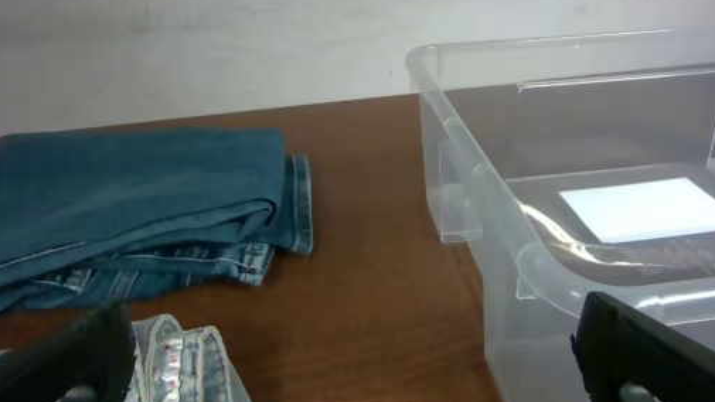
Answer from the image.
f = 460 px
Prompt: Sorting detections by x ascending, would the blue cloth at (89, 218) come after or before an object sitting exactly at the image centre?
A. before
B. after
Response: A

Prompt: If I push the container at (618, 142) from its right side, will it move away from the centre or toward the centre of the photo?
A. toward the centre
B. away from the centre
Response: A

